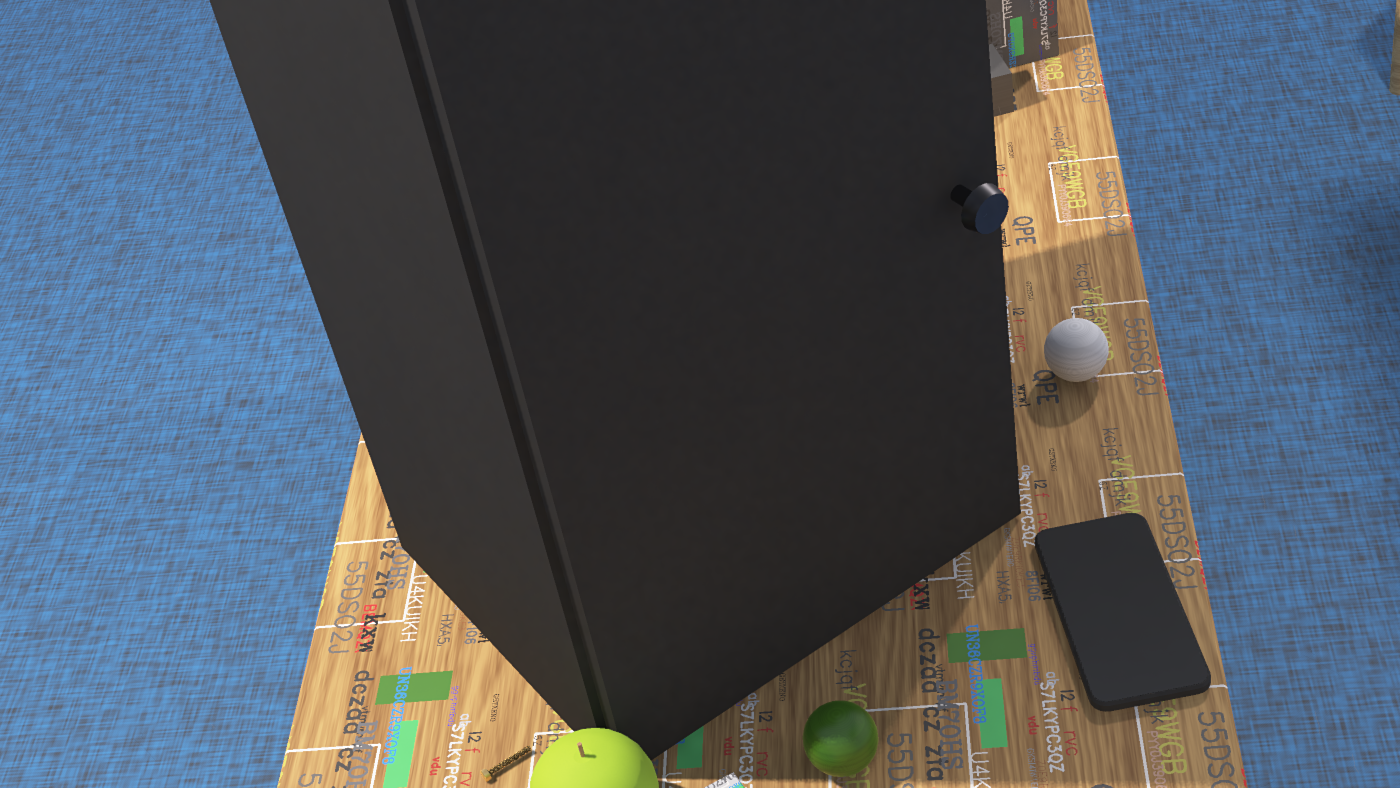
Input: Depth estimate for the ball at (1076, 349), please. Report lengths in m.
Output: approx. 1.36 meters
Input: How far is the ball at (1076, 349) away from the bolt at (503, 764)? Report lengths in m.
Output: approx. 0.47 meters
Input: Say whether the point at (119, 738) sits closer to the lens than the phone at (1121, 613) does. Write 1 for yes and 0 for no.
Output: 0
